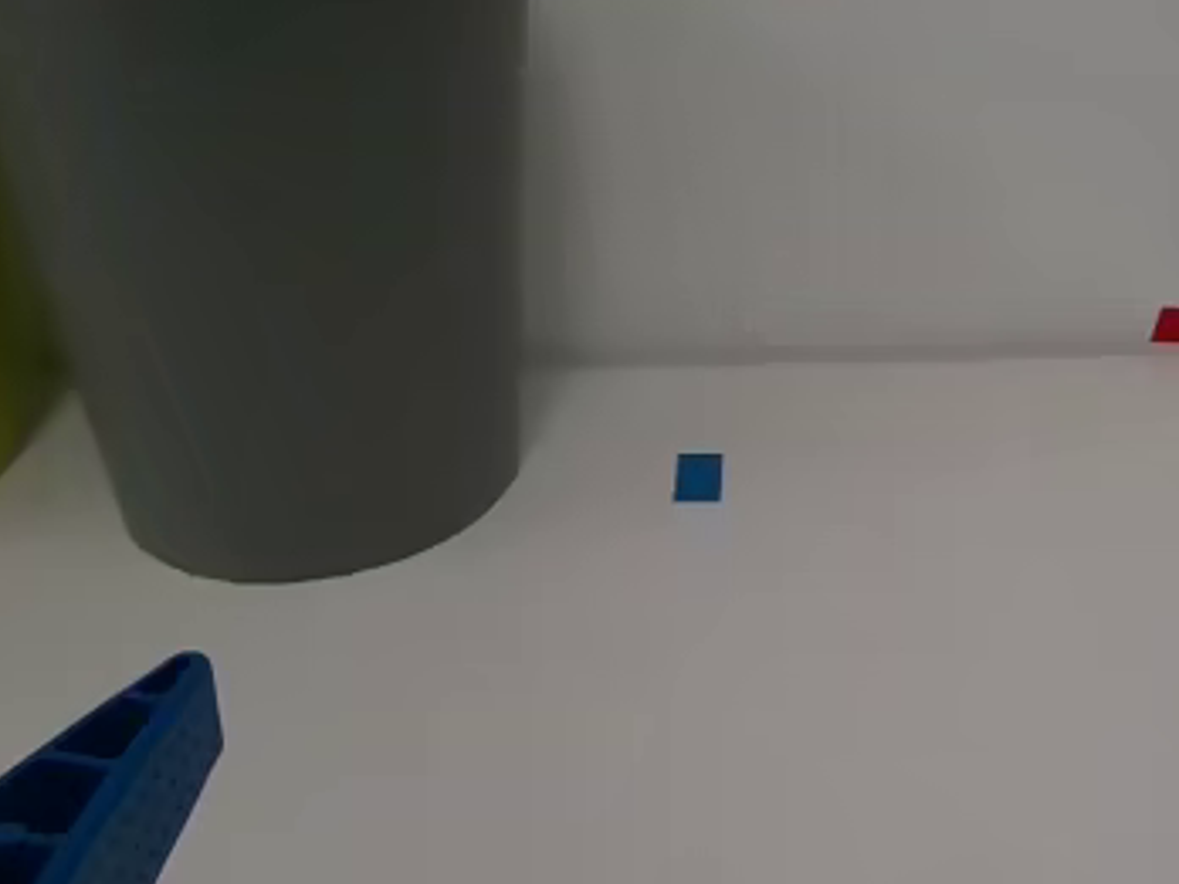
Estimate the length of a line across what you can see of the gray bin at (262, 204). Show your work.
Real size ≈ 16.8 cm
Edge pixels: (18, 226), (520, 226)
Size in pixels = 520 − 18 = 502 px
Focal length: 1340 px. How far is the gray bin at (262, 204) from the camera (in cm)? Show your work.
Depth = focal length × real size ÷ size in pixels = 1340 × 16.8 ÷ 502 = 44.8 cm
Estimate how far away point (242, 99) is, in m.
0.393
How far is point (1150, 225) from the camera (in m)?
0.618
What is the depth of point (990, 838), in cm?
36.1
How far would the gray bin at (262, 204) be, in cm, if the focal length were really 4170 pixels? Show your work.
Depth = focal length × real size ÷ size in pixels = 4170 × 16.8 ÷ 502 = 139.6 cm
